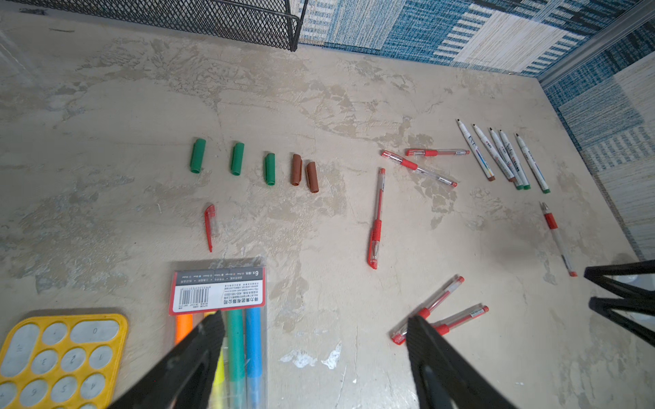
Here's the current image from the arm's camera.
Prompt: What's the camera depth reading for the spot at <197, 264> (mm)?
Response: 255 millimetres

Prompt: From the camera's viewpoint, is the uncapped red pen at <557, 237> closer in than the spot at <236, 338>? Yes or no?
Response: no

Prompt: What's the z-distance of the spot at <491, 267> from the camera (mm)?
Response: 369 millimetres

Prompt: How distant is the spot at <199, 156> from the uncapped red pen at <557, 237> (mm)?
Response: 637 millimetres

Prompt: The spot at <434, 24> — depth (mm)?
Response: 463 millimetres

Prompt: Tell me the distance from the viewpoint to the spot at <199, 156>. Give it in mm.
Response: 286 millimetres

